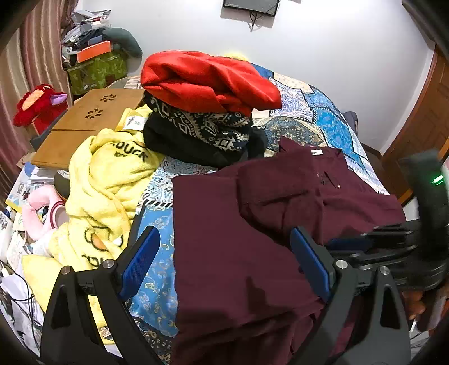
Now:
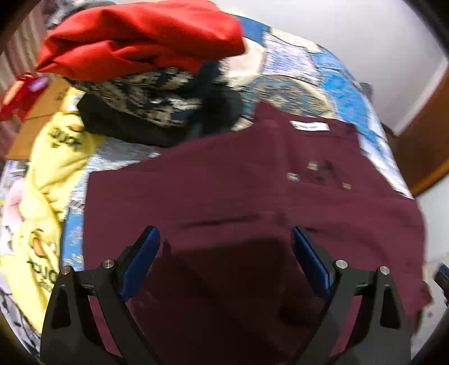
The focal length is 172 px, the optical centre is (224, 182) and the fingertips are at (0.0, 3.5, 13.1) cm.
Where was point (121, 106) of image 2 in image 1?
[195, 132]
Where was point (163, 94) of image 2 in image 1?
[228, 129]
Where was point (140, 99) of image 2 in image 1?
[213, 130]
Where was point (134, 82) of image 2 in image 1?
[212, 118]
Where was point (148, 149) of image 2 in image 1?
[204, 168]
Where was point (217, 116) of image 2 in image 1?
[255, 146]
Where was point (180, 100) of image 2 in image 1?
[240, 134]
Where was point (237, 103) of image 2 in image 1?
[265, 138]
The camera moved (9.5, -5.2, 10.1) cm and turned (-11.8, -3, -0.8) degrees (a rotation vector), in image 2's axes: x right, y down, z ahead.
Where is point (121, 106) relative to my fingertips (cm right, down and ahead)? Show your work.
In image 1: (195, 132)
Lens distortion: too large to triangulate
Depth ≈ 17.5 cm
Right of the camera ≈ -13.0 cm
Down from the camera ≈ -9.6 cm
From the fingertips = (right, down, depth) - fingertips = (-13.0, -9.6, 17.5) - (0.0, 3.5, 13.1) = (-13.0, -13.1, 4.4) cm
Between the fingers? no
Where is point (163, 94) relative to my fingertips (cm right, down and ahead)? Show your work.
In image 1: (228, 129)
Lens distortion: too large to triangulate
Depth ≈ 16.5 cm
Right of the camera ≈ -6.7 cm
Down from the camera ≈ -9.7 cm
From the fingertips = (right, down, depth) - fingertips = (-6.7, -9.7, 16.5) - (0.0, 3.5, 13.1) = (-6.7, -13.2, 3.4) cm
Between the fingers? no
